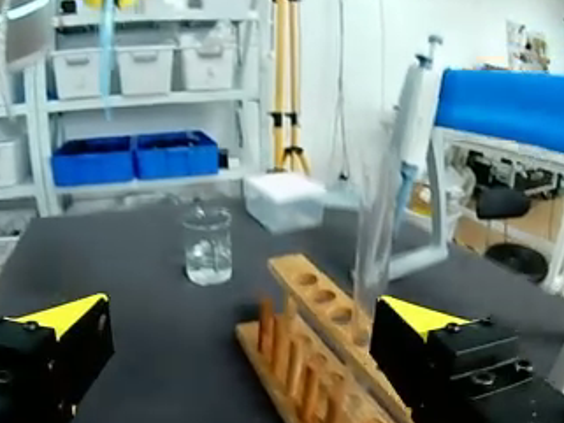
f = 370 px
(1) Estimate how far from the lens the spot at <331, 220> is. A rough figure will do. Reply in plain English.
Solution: Looking through the camera, the spot at <331, 220> is about 27 inches away.
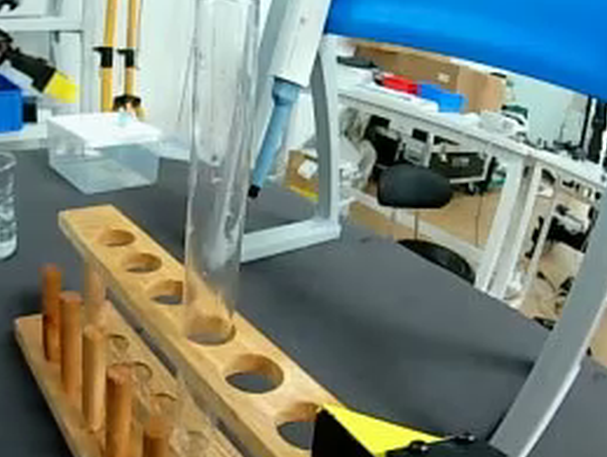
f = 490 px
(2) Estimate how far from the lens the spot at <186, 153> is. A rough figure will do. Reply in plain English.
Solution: Looking through the camera, the spot at <186, 153> is about 24 inches away.
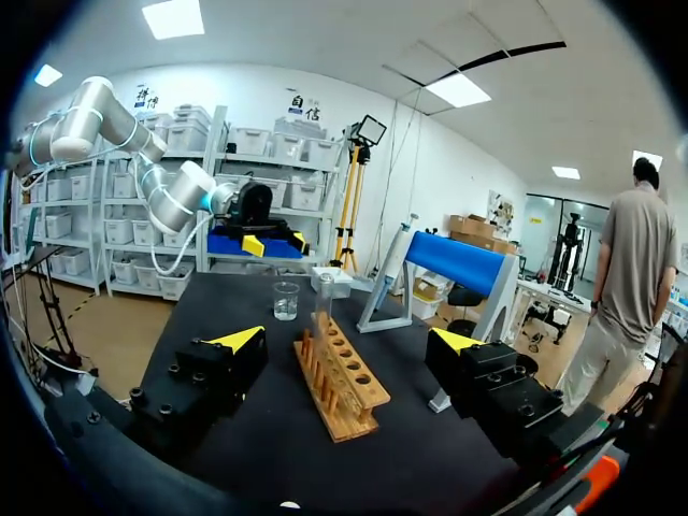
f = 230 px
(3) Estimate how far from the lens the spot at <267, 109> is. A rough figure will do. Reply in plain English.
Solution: Looking through the camera, the spot at <267, 109> is about 79 inches away.
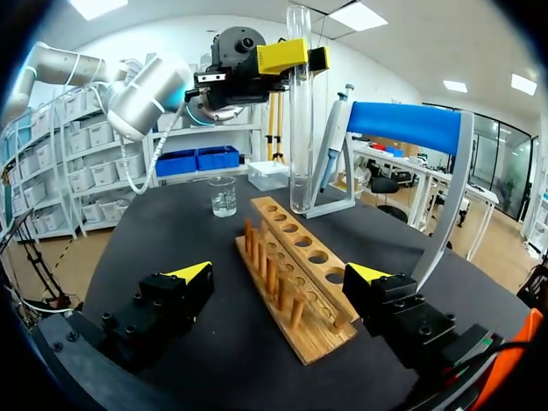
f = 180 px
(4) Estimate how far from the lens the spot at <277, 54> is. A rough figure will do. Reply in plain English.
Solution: Looking through the camera, the spot at <277, 54> is about 4 inches away.
